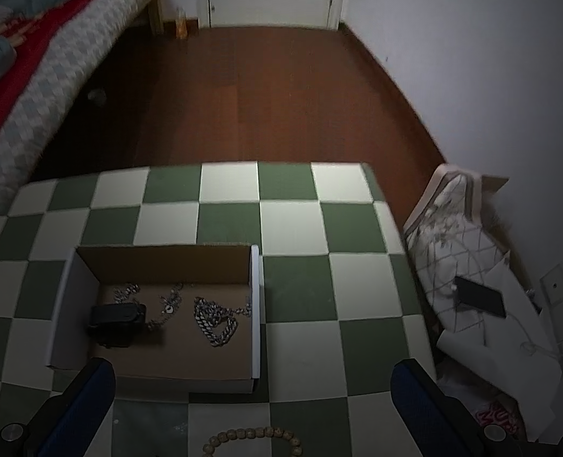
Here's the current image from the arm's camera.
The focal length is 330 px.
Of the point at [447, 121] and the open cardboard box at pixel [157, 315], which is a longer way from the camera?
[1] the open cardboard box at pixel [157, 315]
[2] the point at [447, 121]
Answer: 2
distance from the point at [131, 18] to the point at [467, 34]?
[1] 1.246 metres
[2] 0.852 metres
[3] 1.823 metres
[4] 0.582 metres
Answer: 1
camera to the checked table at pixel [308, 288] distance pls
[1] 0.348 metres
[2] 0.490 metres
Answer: 1
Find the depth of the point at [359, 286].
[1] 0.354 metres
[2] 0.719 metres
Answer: 1
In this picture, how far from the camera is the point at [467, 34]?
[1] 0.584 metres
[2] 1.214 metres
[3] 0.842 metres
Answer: 3
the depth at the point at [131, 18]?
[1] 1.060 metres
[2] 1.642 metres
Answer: 1
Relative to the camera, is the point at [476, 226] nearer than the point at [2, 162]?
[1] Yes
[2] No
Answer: 2
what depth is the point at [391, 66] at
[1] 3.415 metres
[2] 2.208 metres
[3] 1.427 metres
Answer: 3
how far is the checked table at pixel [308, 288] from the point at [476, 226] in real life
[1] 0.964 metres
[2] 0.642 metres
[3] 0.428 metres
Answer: 2
